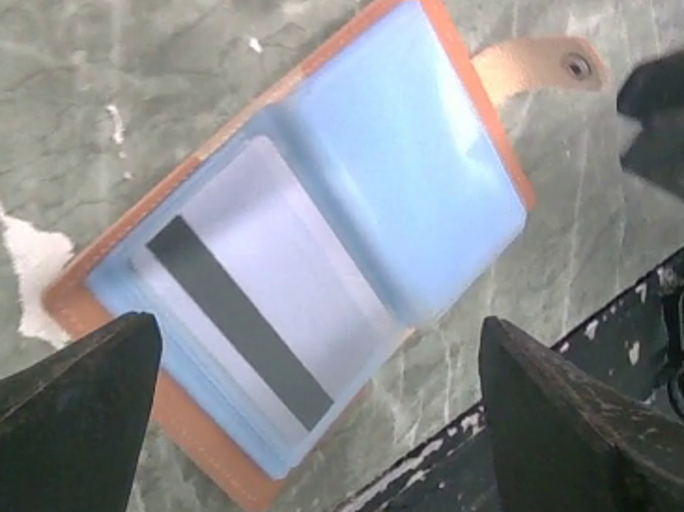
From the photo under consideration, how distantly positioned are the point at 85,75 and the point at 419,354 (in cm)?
15.6

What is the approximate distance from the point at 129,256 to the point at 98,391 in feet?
0.272

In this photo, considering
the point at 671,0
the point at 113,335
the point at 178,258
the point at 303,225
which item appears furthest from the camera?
the point at 671,0

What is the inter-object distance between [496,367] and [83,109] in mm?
125

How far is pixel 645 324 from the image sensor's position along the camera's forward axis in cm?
36.6

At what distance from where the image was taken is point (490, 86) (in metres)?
0.274

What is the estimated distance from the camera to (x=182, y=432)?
0.219 m

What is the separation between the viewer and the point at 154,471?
22.2cm

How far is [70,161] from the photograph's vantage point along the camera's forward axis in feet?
0.627

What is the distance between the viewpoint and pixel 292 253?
0.228 metres

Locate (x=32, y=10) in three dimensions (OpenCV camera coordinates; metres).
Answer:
(-0.076, -0.061, 0.179)

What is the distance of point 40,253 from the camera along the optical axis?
0.626ft

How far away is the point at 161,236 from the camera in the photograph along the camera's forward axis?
204 mm

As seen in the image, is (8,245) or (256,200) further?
(256,200)

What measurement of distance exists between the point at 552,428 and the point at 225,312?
129 millimetres

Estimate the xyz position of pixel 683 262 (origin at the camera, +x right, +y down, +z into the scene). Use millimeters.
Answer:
(176, 3, 376)

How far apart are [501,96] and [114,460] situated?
0.673 ft

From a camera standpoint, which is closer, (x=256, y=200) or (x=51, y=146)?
(x=51, y=146)

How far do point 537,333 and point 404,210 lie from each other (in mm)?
107

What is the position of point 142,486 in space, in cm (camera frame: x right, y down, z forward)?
(-6.0, 6.9, 22.1)

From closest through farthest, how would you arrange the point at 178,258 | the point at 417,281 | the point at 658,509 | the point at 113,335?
the point at 658,509 < the point at 113,335 < the point at 178,258 < the point at 417,281

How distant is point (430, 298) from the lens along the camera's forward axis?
263 mm

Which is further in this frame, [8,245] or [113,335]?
[8,245]
